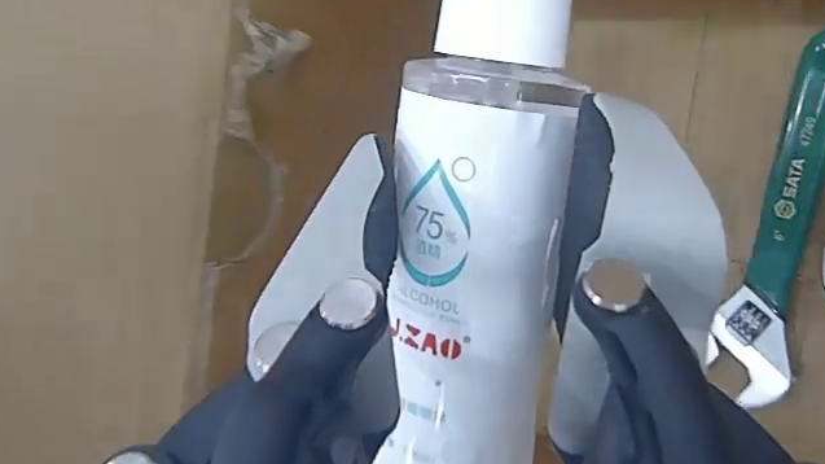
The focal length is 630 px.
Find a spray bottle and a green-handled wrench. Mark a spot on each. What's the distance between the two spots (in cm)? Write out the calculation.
Spray bottle: at (486, 116), depth ≈ 11.3 cm
Green-handled wrench: at (750, 324), depth ≈ 24.3 cm
Gap in the image plane ≈ 12.9 cm
Depth gap = 24.3 − 11.3 = 13.0 cm
Distance = √(gap in the image plane² + depth gap²) = √(12.9² + 13.0²) = 18.3 cm
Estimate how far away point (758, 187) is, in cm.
25.3
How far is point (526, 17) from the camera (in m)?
0.12
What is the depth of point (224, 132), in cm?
28.1
